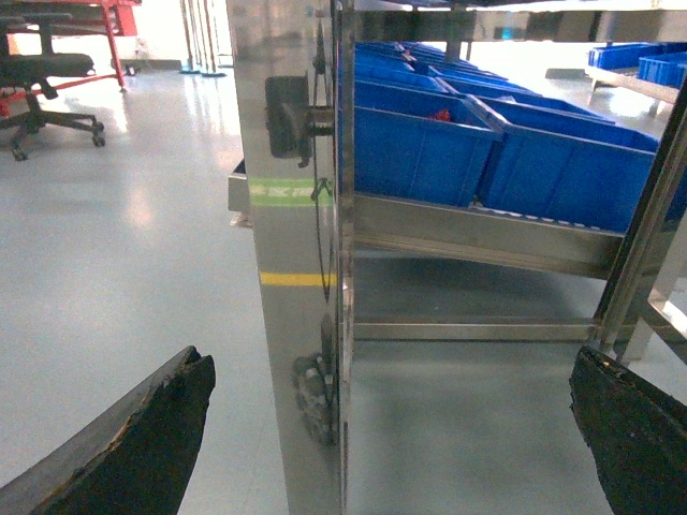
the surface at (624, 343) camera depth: 0.86 metres
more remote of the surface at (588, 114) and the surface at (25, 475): The surface at (588, 114)
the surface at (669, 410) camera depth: 0.07 metres
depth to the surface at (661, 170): 0.74 metres
